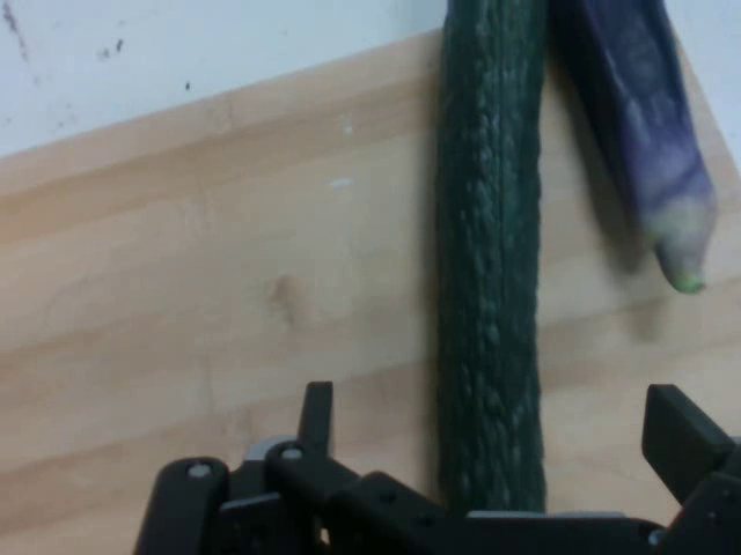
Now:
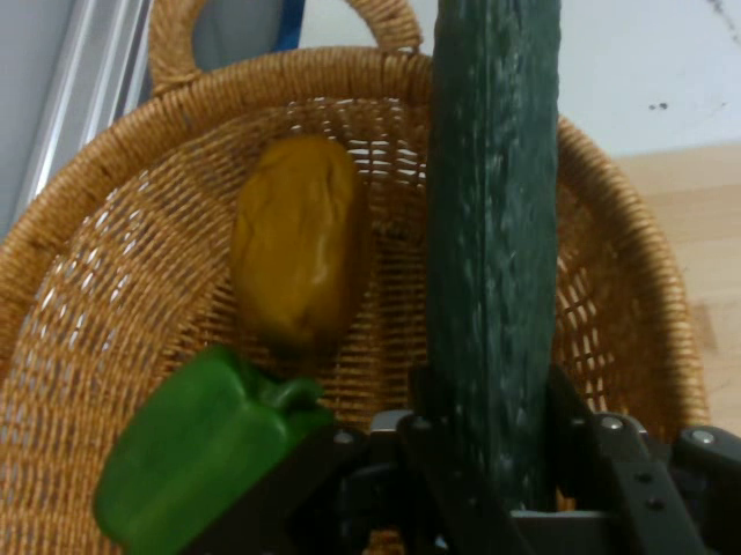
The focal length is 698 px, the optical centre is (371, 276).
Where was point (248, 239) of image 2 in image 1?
out of view
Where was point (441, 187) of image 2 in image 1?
moved
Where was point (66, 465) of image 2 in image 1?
out of view
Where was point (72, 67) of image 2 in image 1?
out of view
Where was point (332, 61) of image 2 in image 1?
out of view
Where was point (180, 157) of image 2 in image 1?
out of view
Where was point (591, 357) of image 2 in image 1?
out of view
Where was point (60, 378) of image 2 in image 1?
out of view
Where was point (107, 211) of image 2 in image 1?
out of view
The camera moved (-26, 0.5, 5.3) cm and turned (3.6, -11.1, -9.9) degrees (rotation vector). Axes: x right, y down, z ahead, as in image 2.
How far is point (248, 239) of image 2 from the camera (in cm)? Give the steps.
Same point in image 1: out of view, so can't triangulate
Depth by eye: about 25.9 cm
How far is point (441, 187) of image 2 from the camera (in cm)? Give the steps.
Same point in image 1: it moved, so can't triangulate
Depth by eye: about 16.2 cm
